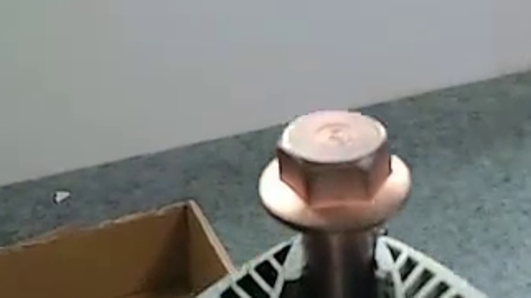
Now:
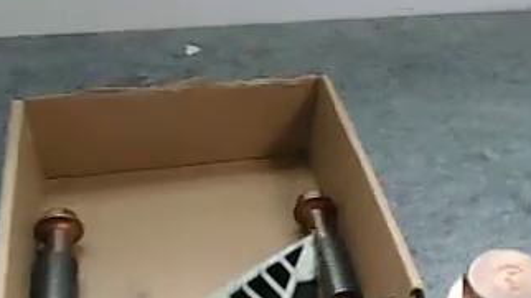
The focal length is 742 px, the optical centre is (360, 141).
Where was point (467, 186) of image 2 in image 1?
hidden
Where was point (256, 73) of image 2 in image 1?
[128, 208]
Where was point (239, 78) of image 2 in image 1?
[111, 216]
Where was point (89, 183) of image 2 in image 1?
out of view
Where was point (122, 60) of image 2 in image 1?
out of view
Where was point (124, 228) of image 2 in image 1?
out of view
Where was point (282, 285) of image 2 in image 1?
on the gripper
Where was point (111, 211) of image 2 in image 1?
out of view
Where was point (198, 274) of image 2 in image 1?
out of view
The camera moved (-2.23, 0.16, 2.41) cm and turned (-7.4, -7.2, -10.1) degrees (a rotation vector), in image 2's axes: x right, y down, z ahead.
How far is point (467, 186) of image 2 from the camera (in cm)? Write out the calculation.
In image 1: hidden, so can't triangulate
Estimated depth ≈ 40.8 cm
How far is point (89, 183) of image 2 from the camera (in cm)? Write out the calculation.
In image 1: out of view, so can't triangulate
Estimated depth ≈ 37.7 cm
